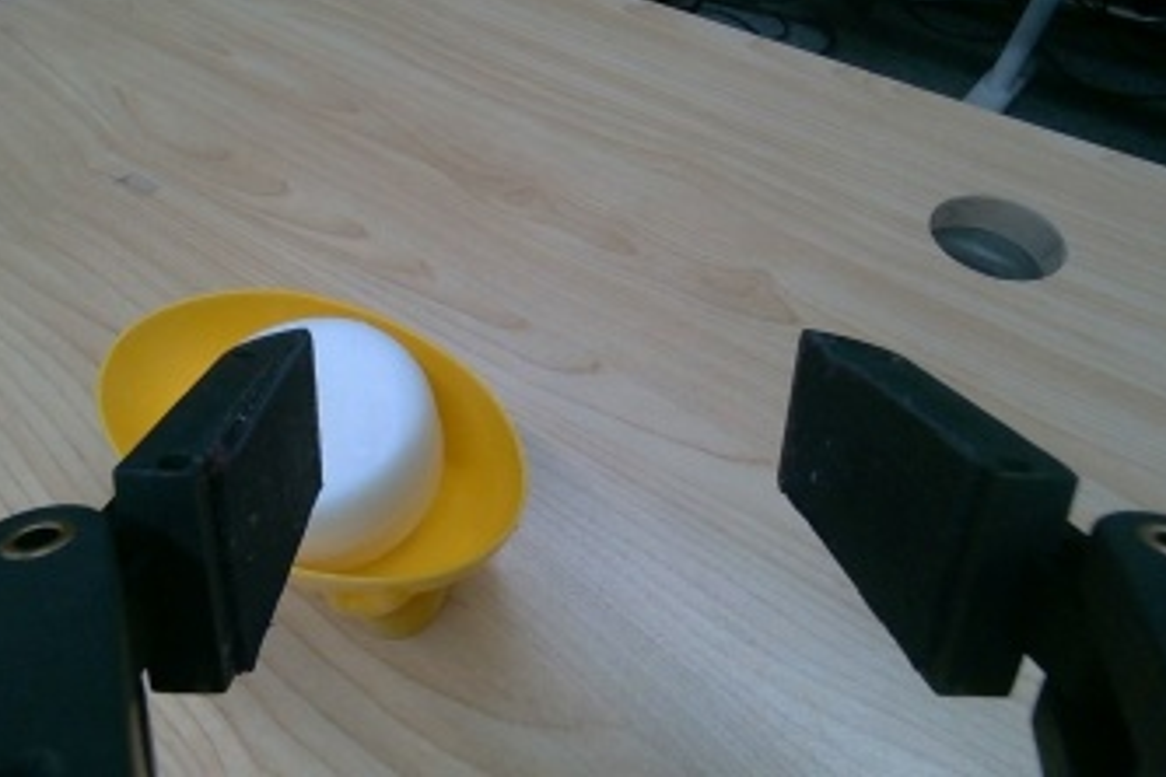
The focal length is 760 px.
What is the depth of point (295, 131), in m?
0.369
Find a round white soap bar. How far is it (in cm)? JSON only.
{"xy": [379, 414], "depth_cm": 18.6}
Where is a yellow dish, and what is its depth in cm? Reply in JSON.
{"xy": [390, 593], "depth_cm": 17.5}
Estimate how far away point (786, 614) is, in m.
0.215
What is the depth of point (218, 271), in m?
0.312
